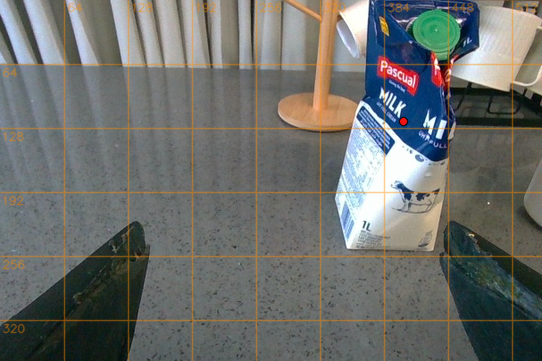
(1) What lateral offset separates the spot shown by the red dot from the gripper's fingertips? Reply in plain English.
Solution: Roughly 9.3 cm right for the spot shown by the red dot.
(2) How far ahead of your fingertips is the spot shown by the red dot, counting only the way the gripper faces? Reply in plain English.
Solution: Approx. 14.6 cm.
